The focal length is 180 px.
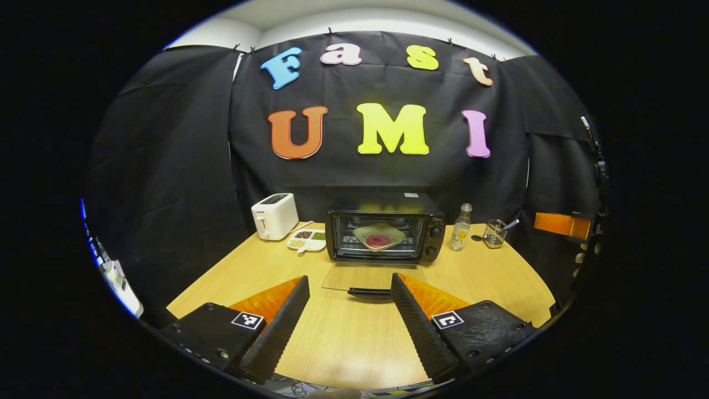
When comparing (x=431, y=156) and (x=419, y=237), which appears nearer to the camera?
(x=419, y=237)

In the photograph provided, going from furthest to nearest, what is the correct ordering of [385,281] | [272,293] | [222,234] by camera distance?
[222,234]
[385,281]
[272,293]

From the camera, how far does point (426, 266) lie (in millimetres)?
468

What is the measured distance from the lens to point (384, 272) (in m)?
0.460

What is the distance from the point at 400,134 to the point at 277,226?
0.697 metres

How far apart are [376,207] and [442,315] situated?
1.371 feet

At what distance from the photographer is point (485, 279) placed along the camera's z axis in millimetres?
354

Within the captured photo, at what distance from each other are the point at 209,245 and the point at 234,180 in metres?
0.410

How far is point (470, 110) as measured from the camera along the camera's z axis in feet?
2.103

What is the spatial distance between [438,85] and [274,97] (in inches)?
33.67

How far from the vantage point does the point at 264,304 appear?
3.39 inches

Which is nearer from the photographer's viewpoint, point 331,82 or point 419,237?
point 419,237

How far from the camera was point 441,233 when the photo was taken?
1.384 ft

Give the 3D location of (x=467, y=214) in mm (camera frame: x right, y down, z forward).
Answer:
(366, 38, 487)

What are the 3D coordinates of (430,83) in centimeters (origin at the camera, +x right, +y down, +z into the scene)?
(39.3, -69.9, 64.0)

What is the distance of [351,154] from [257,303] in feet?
2.554

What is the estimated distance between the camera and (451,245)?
1.742 feet

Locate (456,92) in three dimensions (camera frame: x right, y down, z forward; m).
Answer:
(0.535, -0.658, 0.625)

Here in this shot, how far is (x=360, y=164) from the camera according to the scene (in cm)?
79.4

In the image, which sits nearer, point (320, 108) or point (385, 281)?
point (385, 281)

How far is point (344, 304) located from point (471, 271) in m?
0.378

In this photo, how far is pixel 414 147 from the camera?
29.58 inches

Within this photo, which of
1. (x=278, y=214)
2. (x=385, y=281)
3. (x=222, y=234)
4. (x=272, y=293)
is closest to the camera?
(x=272, y=293)
